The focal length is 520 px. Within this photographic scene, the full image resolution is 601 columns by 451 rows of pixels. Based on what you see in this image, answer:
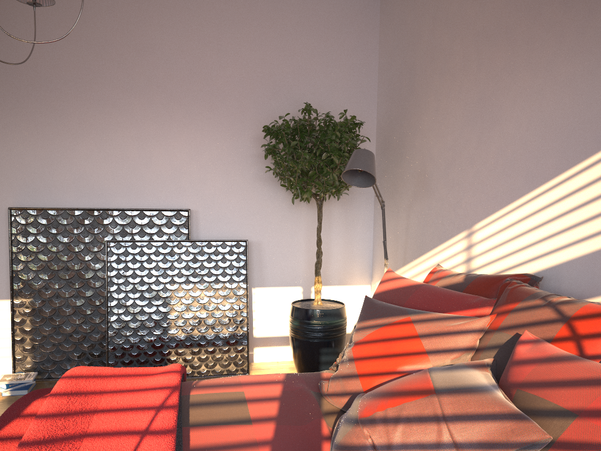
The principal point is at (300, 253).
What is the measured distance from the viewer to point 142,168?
389cm

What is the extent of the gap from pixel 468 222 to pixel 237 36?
90.0 inches

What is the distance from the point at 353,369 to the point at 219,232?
226 cm

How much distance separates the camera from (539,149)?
230cm

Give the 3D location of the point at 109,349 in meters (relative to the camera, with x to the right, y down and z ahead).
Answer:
(-1.37, 0.68, 3.73)

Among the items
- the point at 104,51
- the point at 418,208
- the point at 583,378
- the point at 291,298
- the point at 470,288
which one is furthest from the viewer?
the point at 291,298

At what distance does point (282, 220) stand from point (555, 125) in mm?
2327

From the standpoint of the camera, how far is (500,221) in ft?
8.51

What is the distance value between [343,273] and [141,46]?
7.63 feet

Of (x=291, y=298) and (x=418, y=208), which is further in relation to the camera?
(x=291, y=298)

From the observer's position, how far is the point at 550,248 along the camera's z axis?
88.3 inches

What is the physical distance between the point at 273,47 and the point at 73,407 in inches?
123

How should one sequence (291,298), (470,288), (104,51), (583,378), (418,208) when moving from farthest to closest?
1. (291,298)
2. (104,51)
3. (418,208)
4. (470,288)
5. (583,378)

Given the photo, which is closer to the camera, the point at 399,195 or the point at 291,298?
the point at 399,195

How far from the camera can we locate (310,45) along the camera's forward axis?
4060 millimetres

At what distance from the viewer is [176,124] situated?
3906 mm

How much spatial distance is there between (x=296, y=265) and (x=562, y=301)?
258cm

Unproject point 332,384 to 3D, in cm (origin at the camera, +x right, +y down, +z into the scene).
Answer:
(13, 53, 211)

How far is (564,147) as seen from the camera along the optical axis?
2.15 metres

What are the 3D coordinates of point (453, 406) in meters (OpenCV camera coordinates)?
(0.40, 0.40, 1.37)

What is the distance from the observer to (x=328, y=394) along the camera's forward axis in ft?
6.79

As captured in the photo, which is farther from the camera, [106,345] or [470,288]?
[106,345]

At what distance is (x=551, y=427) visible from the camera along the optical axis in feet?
4.13
